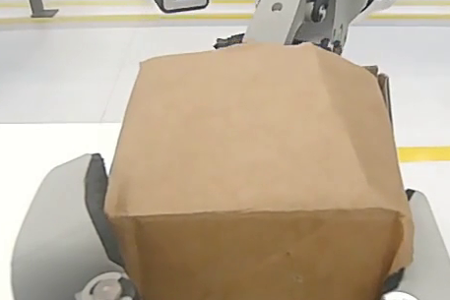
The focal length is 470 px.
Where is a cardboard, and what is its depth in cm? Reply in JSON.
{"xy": [258, 208], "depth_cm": 9.7}
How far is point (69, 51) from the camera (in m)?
2.421
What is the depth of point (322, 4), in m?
0.252
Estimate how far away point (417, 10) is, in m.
3.038
